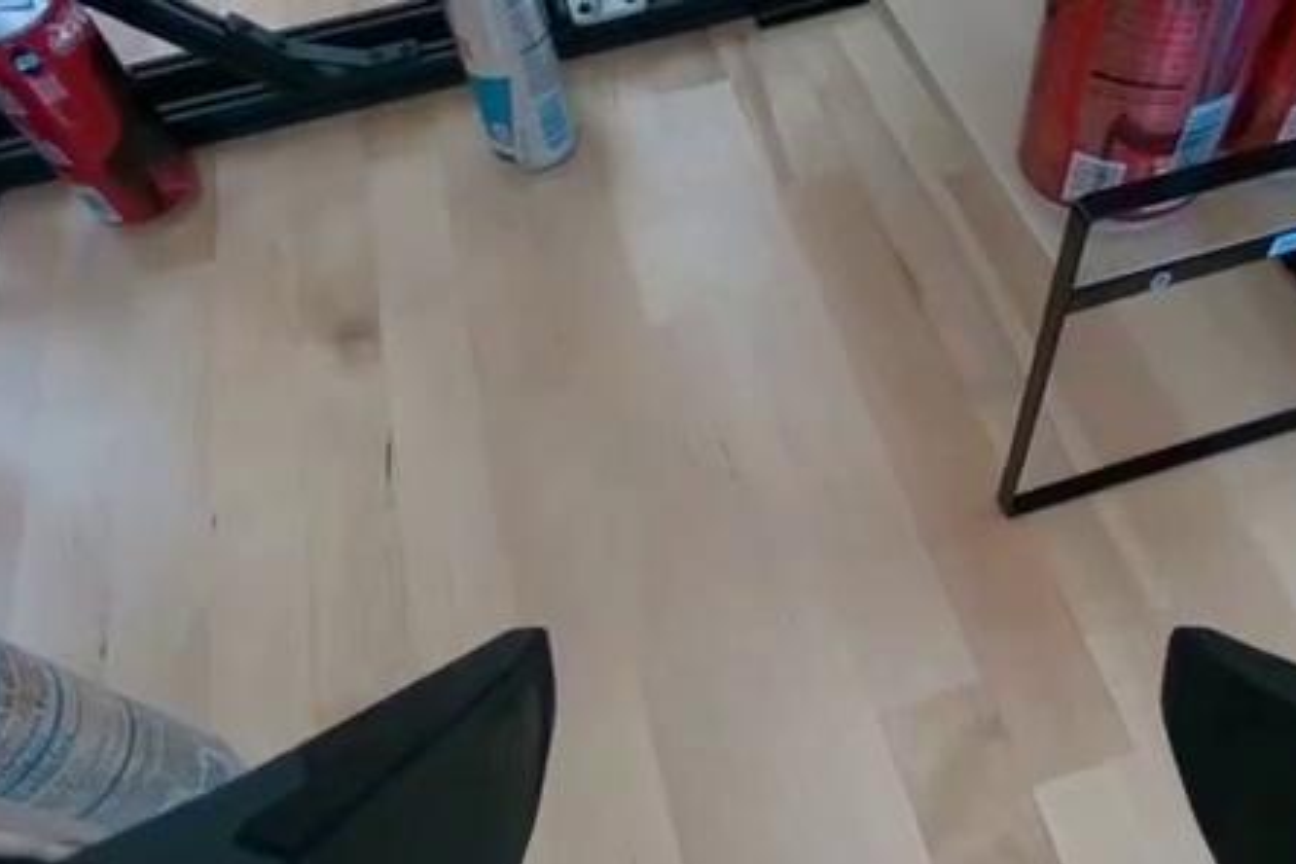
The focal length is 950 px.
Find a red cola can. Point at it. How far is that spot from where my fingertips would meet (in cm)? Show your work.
Where the fingertips would meet: at (863, 686), depth: about 10.9 cm
Red cola can: at (33, 54), depth: about 48.3 cm
Forward = object depth - fingertip depth = 48.3 - 10.9 = 37.4 cm
Right of the fingertips: about -38.9 cm
Down from the fingertips: about -26.0 cm
Distance = sqrt(forward^2 + right^2 + down^2) = sqrt(37.4^2 + (-38.9)^2 + (-26.0)^2) = 59.9 cm
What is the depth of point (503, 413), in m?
0.489
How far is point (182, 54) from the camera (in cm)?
61.8
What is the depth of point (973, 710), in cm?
39.6
